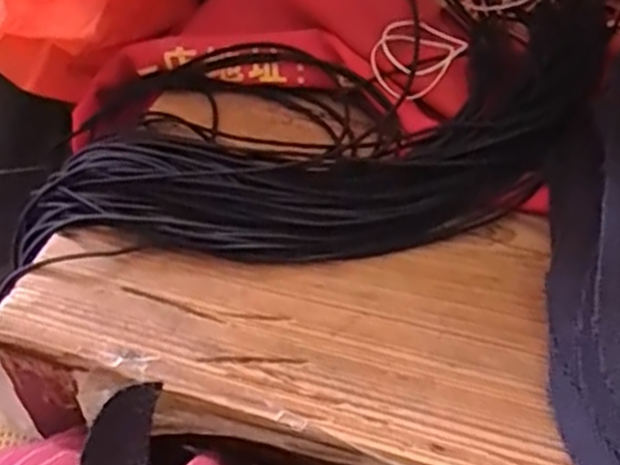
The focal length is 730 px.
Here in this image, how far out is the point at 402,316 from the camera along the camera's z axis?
36.5 centimetres

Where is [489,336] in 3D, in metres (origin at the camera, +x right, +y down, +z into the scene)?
(0.089, 0.052, 0.359)

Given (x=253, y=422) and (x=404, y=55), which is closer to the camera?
(x=253, y=422)

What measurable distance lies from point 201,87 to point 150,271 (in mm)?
136

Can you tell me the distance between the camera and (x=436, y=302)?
37.1cm

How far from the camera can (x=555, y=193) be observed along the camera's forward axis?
403 millimetres

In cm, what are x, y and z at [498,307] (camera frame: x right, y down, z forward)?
(9.7, 3.9, 37.1)

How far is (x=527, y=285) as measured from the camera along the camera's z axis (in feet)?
1.249

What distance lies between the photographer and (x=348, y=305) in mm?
369

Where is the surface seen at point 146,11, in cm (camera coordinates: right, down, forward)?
(-10.3, -14.0, 46.2)

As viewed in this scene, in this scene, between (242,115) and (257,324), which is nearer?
(257,324)

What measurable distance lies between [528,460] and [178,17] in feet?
1.134

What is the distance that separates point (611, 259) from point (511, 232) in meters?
0.088

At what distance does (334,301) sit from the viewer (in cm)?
37.0

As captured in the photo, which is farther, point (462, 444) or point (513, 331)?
point (513, 331)

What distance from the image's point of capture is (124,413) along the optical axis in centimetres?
28.9

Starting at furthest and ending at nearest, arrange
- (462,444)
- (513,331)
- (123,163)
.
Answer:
(123,163) → (513,331) → (462,444)

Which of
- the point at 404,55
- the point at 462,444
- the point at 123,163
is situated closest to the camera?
the point at 462,444

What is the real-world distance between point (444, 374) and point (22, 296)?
0.686 ft

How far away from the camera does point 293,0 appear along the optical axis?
1.497ft

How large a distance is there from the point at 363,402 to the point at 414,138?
15.6cm

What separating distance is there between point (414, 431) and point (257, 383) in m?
0.076

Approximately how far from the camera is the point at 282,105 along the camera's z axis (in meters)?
0.454
